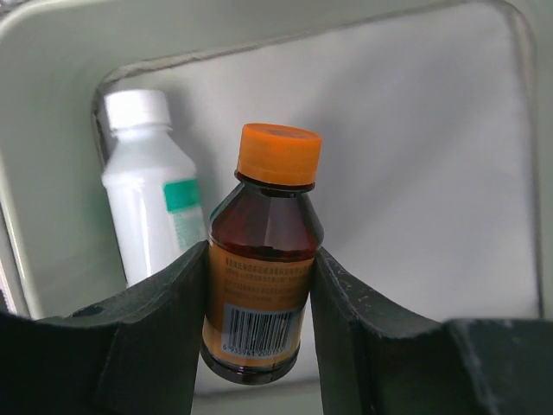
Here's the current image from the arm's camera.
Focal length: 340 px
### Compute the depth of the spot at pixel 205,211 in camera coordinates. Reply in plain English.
The spot at pixel 205,211 appears at a camera distance of 20.1 cm.

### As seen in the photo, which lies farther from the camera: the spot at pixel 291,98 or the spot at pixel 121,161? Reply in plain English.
Between the spot at pixel 121,161 and the spot at pixel 291,98, the one that lies farther from the camera is the spot at pixel 291,98.

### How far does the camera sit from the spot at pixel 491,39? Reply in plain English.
Along the camera's viewing axis, the spot at pixel 491,39 is 18.0 cm out.

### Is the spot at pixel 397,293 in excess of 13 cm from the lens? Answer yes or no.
yes

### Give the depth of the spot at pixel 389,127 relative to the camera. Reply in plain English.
Along the camera's viewing axis, the spot at pixel 389,127 is 18.9 cm out.

